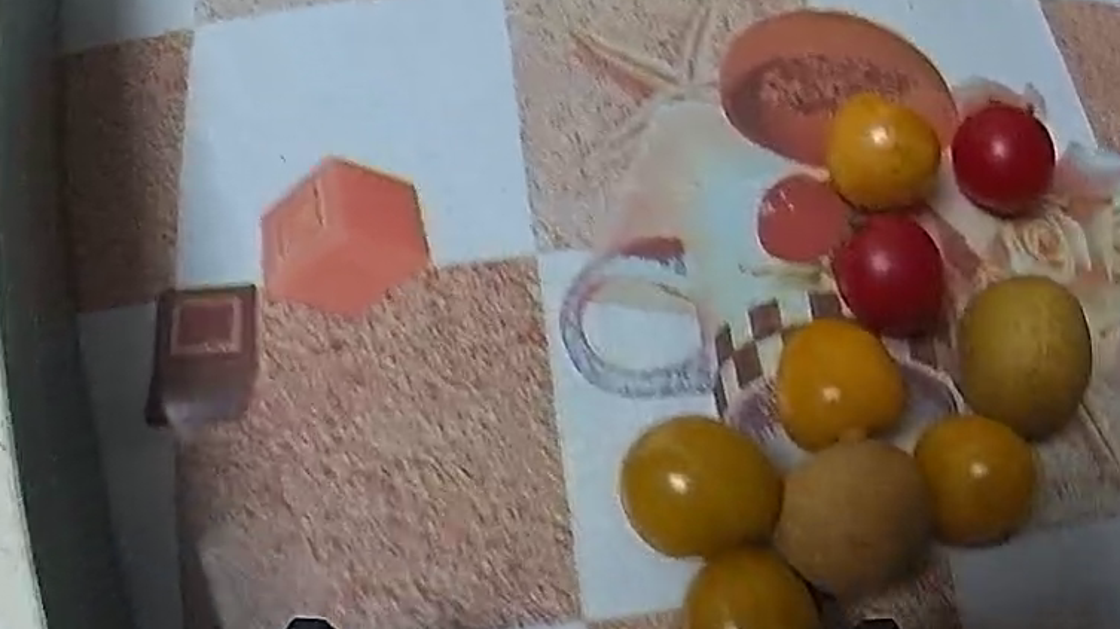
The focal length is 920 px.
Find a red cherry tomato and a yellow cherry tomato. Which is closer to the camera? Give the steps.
Red cherry tomato: at (1000, 147), depth ≈ 16.1 cm
Yellow cherry tomato: at (702, 491), depth ≈ 13.4 cm
Comparison: 13.4 < 16.1
Closer: yellow cherry tomato
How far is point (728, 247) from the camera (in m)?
0.167
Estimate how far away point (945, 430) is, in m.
0.145
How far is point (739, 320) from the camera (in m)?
0.163
